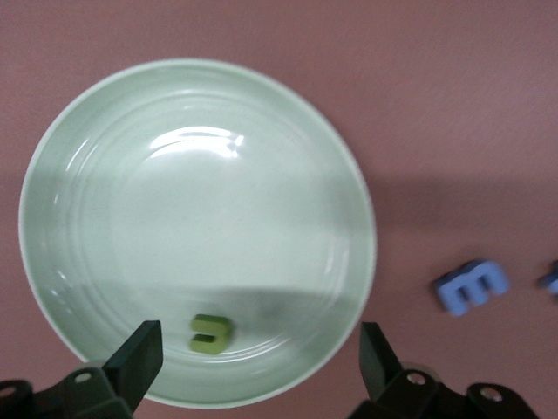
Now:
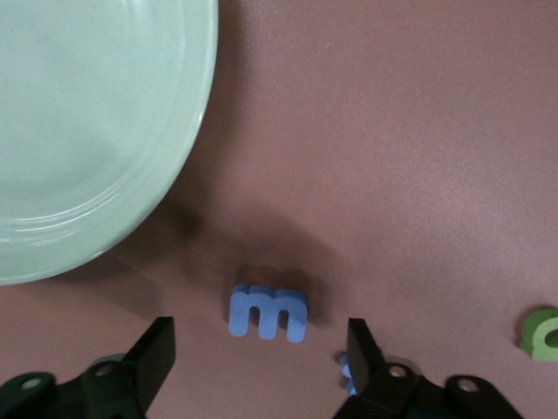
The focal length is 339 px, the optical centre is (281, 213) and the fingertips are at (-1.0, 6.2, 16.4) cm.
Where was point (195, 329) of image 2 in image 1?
[427, 330]
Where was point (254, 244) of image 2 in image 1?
[428, 249]
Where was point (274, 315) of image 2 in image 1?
[476, 284]
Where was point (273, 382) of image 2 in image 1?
[508, 330]
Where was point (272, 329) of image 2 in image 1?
[482, 294]
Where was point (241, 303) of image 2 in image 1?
[447, 292]
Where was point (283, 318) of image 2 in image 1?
[484, 281]
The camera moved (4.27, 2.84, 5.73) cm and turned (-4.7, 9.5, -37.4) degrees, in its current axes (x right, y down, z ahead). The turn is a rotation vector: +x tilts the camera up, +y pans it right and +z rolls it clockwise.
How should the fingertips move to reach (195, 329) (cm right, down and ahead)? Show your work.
Same point in image 1: (427, 330)
Lens distortion: small
Without the rotation = (427, 330) rotated by (4.7, -9.5, 37.4) degrees = (281, 341)
Disparity in x = 281 - 195 = 86 px
Pixels from centre = 281 - 281 = 0 px
Depth = (focal length × move right - pixels from centre × move ahead) / disparity = (339 × 4.27 - 0 × 5.73) / 86 = (1447.53 - 0) / 86 = 1447.53 / 86 = 16.8 cm
Right of the camera = (x - centre x) × depth / focal length = (195 - 281) × 16.8 / 339 = -4.3 cm
Down from the camera = (y - centre y) × depth / focal length = (329 - 213) × 16.8 / 339 = 5.7 cm
Offset = (right, down, depth) - fingertips = (-4.3, 5.7, 16.8) - (-1.0, 6.2, 16.4) = (-3.3, -0.5, 0.4) cm
Would the fingertips close on that exact spot? maybe
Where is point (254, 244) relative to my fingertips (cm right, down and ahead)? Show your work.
Same point in image 1: (428, 249)
Lens distortion: small
Without the rotation = (428, 249) rotated by (4.7, -9.5, 37.4) degrees = (328, 282)
Disparity in x = 328 - 254 = 74 px
Pixels from centre = 328 - 281 = 47 px
Depth = (focal length × move right - pixels from centre × move ahead) / disparity = (339 × 4.27 - 47 × 5.73) / 74 = (1447.53 - 269.31) / 74 = 1178.22 / 74 = 15.9 cm
Right of the camera = (x - centre x) × depth / focal length = (254 - 281) × 15.9 / 339 = -1.3 cm
Down from the camera = (y - centre y) × depth / focal length = (244 - 213) × 15.9 / 339 = 1.5 cm
Offset = (right, down, depth) - fingertips = (-1.3, 1.5, 15.9) - (-1.0, 6.2, 16.4) = (-0.3, -4.7, -0.5) cm
Would the fingertips close on that exact spot? no
